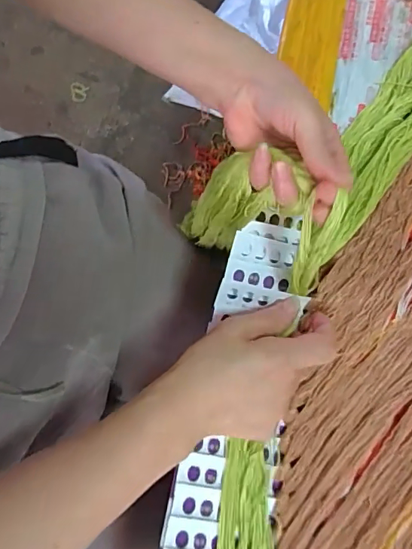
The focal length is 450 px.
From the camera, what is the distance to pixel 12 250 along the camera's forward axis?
38.1 centimetres

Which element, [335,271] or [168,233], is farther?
[168,233]

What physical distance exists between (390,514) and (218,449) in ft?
0.45

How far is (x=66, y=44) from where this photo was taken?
1.03 metres

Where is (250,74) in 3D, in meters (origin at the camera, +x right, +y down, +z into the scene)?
(0.034, -0.149, 0.302)

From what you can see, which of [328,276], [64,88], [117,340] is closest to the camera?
[328,276]

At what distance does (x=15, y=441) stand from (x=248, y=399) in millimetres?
209

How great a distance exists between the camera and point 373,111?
1.372 feet

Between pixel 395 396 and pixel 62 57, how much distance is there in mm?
1027

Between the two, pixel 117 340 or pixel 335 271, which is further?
pixel 117 340

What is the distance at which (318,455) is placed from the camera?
39.5 centimetres

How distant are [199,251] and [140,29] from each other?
296 millimetres

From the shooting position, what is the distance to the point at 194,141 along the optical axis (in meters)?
1.03

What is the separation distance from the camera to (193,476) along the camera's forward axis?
397mm

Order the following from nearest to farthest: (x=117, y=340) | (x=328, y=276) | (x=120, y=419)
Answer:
1. (x=120, y=419)
2. (x=328, y=276)
3. (x=117, y=340)

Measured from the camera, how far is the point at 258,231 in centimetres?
39.4

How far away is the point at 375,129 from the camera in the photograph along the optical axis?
411 mm

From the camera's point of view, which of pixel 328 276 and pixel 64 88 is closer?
pixel 328 276

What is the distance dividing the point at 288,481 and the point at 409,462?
9.4 centimetres

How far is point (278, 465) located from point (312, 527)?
0.153 feet

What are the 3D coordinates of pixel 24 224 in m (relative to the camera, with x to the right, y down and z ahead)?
(-0.154, -0.049, 0.396)

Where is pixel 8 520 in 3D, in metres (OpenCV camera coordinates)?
(-0.116, 0.138, 0.325)

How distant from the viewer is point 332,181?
0.29 metres
